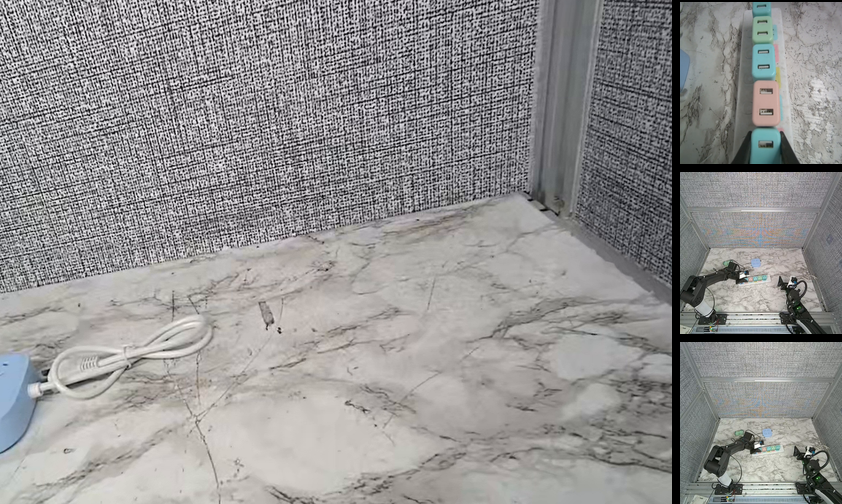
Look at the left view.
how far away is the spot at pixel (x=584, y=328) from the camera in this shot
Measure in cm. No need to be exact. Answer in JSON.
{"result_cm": 41}
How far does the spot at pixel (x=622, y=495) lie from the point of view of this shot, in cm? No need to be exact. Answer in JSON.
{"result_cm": 29}
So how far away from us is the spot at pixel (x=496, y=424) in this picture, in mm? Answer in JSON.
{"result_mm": 334}
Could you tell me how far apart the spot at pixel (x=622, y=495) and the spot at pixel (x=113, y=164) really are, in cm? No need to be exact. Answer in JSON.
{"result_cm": 51}
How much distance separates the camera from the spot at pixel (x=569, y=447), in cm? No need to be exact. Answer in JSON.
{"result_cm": 32}
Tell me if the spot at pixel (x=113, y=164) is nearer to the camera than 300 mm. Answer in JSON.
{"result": false}
